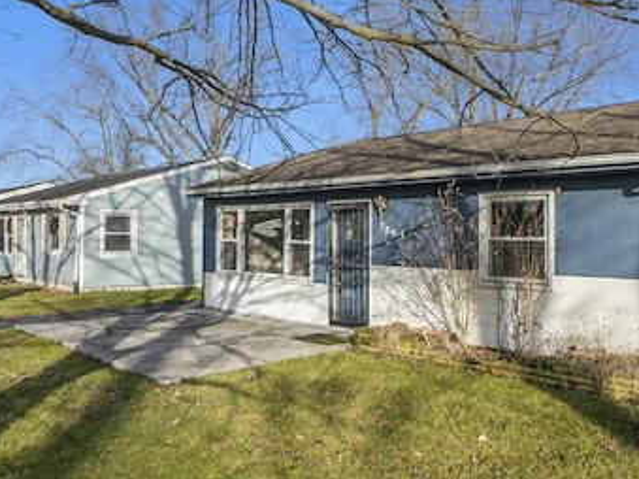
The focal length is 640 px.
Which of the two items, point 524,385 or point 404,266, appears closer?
point 524,385

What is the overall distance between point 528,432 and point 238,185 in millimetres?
9089

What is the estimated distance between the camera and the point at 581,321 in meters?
7.83

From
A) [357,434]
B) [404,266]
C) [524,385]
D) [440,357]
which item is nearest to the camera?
[357,434]

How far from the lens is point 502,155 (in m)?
8.41

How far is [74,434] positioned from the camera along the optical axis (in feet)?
20.1

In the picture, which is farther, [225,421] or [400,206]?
[400,206]

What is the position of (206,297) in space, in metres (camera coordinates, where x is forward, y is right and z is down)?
(15.13, -2.53, 1.31)

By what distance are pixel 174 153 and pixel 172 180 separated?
10001 mm

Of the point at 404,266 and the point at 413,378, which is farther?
the point at 404,266

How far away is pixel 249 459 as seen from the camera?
5376mm

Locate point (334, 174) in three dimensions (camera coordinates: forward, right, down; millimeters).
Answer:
(11293, 296, -1158)

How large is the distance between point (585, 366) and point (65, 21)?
5.95 m

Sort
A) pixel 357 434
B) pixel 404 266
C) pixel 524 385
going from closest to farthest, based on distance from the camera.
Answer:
pixel 357 434 → pixel 524 385 → pixel 404 266

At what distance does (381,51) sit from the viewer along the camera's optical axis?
478 centimetres

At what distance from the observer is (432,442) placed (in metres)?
5.56

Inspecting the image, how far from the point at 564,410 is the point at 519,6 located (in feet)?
13.7

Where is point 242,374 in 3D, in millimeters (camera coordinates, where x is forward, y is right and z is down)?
(8097, -919, 1657)

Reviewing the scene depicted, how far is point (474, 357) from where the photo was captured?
26.5 ft

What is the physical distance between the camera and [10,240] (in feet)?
83.5

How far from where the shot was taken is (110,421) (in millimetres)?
6448

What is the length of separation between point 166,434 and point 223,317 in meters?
7.47

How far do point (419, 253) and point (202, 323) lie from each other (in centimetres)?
497
